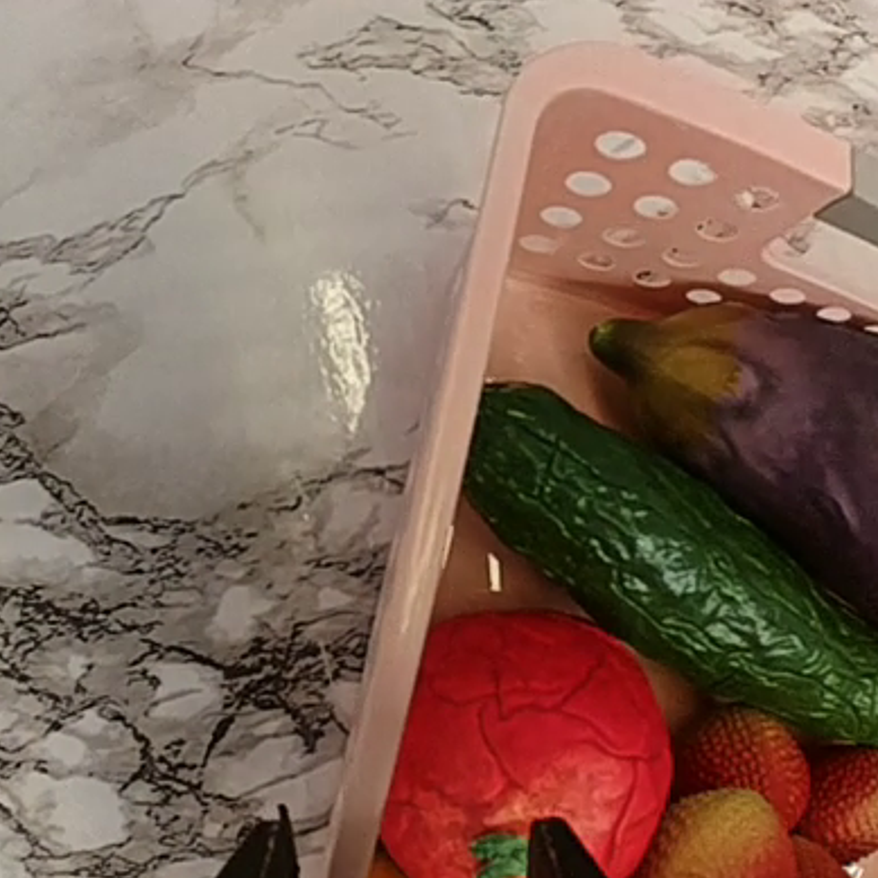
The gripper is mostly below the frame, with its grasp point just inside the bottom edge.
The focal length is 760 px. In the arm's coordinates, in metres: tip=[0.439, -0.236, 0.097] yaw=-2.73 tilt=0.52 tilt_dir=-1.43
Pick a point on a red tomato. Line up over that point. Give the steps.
Red tomato: at (533, 723)
Spot straight below the gripper: (385, 778)
Offset right in the picture ≈ 0.024 m
Offset up in the picture ≈ 0.010 m
Picture right, in the arm's axes = (cos(yaw), sin(yaw)) = (cos(-2.73), sin(-2.73)) = (-0.916, -0.400)
Picture up, in the arm's axes = (-sin(yaw), cos(yaw)) = (0.400, -0.916)
Move = offset right × picture right + offset up × picture up = 0.024 × (-0.916, -0.400) + 0.010 × (0.400, -0.916) = (-0.018, -0.019) m
Goal = tip + move = (0.439, -0.236) + (-0.018, -0.019) = (0.421, -0.255) m
Distance to move = √((-0.018)² + (-0.019)²) = 0.026 m
Already lined up (within 0.02 m)? 0.026 ≥ 0.02, so no
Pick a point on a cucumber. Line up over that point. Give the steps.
Cucumber: at (664, 565)
Spot straight below the gripper: (385, 778)
Offset right in the picture ≈ 0.057 m
Offset up in the picture ≈ 0.034 m
Picture right, in the arm's axes = (cos(yaw), sin(yaw)) = (cos(-2.73), sin(-2.73)) = (-0.916, -0.400)
Picture up, in the arm's axes = (-sin(yaw), cos(yaw)) = (0.400, -0.916)
Move = offset right × picture right + offset up × picture up = 0.057 × (-0.916, -0.400) + 0.034 × (0.400, -0.916) = (-0.039, -0.054) m
Goal = tip + move = (0.439, -0.236) + (-0.039, -0.054) = (0.400, -0.290) m
Distance to move = √((-0.039)² + (-0.054)²) = 0.067 m
Already lined up (within 0.02 m)? 0.067 ≥ 0.02, so no
